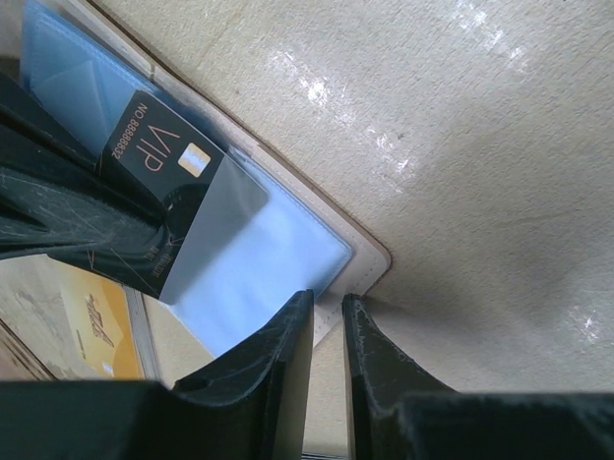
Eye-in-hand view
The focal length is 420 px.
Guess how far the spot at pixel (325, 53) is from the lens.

12 cm

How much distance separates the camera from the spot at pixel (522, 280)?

11 cm

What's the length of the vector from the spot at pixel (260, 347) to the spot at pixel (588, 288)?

9 cm

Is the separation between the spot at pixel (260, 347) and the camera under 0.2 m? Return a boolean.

true

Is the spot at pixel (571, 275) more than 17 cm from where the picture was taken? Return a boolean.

false

